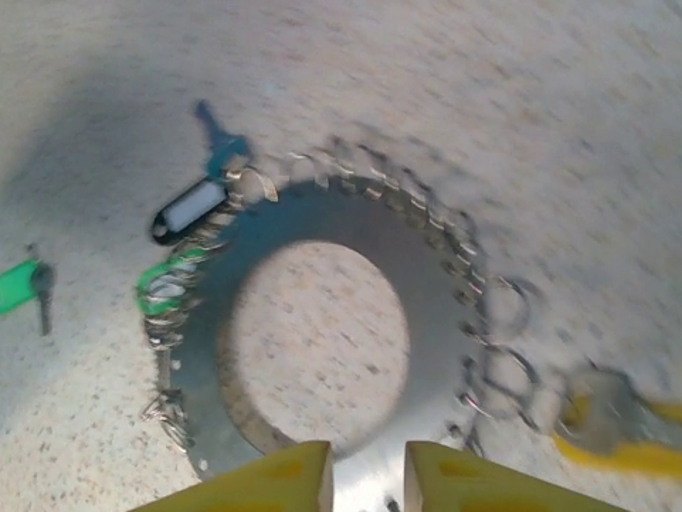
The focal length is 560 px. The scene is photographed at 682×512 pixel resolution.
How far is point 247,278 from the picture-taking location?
24.6cm

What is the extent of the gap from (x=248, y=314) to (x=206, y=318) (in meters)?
0.023

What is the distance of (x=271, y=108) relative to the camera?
257mm

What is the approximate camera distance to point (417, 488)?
0.246ft

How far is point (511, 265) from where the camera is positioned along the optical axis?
0.192 m

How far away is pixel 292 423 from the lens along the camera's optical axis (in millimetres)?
223

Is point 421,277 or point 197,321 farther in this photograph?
point 197,321

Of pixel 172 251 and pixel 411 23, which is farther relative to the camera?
pixel 172 251

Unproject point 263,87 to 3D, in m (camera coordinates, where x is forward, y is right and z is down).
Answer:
(0.261, -0.036, -0.079)

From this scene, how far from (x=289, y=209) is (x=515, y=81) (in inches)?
4.11

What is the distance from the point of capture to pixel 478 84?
209 millimetres

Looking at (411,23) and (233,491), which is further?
(411,23)

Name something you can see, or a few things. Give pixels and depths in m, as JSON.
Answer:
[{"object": "yellow-headed key", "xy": [643, 431], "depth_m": 0.163}, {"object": "loose green-headed key", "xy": [12, 290], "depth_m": 0.329}]

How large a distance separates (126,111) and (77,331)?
121 millimetres

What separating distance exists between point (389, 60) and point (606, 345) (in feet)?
0.458

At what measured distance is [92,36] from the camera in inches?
13.13

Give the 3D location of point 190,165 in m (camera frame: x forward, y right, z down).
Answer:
(0.276, -0.074, -0.045)

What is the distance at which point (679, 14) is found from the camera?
0.586ft
